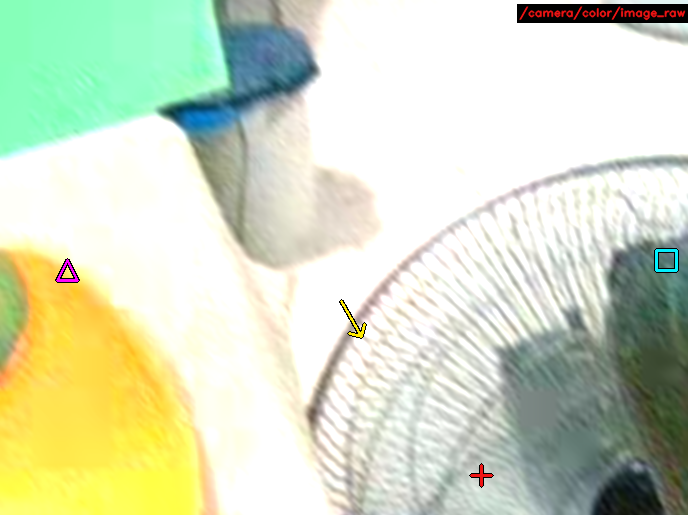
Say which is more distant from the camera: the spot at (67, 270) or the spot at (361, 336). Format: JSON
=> {"answer": "spot at (361, 336)"}
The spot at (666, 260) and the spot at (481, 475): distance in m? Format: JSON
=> {"answer_m": 0.620}
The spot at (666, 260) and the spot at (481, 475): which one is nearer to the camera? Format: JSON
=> {"answer": "spot at (666, 260)"}
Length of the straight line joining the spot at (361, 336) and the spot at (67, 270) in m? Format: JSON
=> {"answer_m": 0.375}
